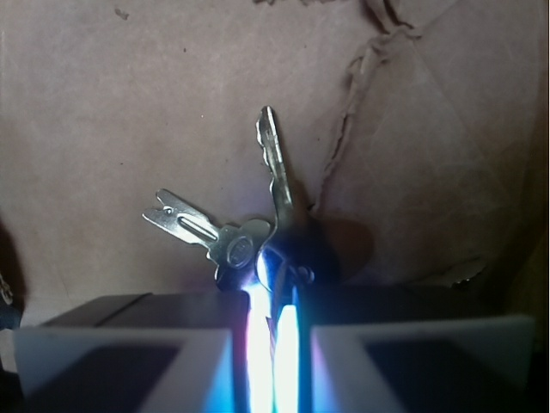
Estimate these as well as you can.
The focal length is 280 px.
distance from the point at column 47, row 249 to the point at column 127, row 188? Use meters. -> approx 0.032 m
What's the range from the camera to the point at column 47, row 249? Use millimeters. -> Estimated at 78 mm.
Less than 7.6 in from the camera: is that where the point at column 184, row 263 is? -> Yes
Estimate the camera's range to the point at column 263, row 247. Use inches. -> Roughly 3.0 in from the viewpoint.
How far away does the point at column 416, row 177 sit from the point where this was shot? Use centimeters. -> Approximately 7.4 cm.
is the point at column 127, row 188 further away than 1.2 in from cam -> Yes
